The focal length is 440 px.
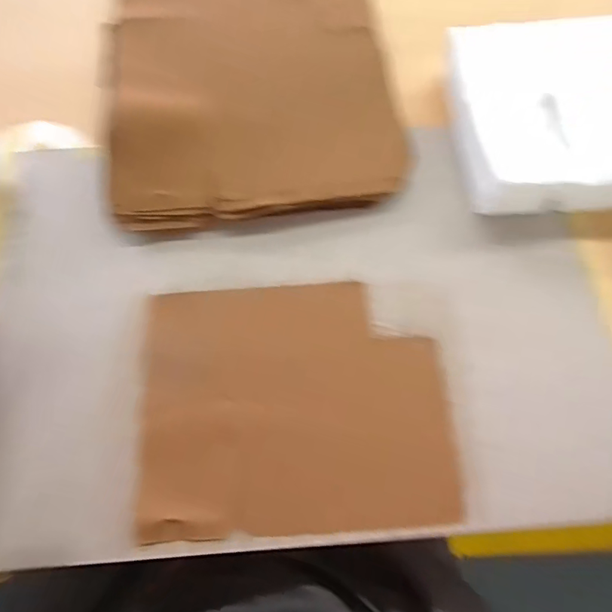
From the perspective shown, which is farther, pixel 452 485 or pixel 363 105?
pixel 363 105

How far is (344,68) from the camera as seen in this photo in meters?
0.429

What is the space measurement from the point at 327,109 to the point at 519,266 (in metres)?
0.234

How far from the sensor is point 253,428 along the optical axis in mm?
366

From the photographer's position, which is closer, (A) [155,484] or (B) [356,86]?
(A) [155,484]

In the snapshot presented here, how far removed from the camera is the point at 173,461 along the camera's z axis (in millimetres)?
348

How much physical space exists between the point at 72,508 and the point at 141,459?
2.41 inches

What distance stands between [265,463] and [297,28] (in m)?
0.409

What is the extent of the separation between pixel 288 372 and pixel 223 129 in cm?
23.1

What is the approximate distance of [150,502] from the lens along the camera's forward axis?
33.7cm

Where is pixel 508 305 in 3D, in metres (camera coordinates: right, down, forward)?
(0.184, -0.001, 0.413)

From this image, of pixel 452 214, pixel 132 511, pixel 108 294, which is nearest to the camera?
pixel 132 511

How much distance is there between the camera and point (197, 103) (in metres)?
0.396

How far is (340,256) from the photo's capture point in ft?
1.329

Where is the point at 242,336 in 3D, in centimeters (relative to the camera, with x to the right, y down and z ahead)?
(-5.4, 2.5, 37.6)

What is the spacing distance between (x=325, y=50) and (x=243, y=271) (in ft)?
0.782

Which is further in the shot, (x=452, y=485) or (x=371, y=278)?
(x=371, y=278)

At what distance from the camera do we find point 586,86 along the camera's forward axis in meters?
0.393

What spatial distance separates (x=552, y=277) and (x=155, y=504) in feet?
1.278

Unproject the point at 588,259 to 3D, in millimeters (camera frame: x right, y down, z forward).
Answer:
(254, -42, 410)

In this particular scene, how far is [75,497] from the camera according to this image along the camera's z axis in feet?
1.113

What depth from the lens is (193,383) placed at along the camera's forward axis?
364mm

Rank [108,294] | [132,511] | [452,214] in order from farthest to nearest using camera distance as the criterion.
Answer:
[452,214] → [108,294] → [132,511]
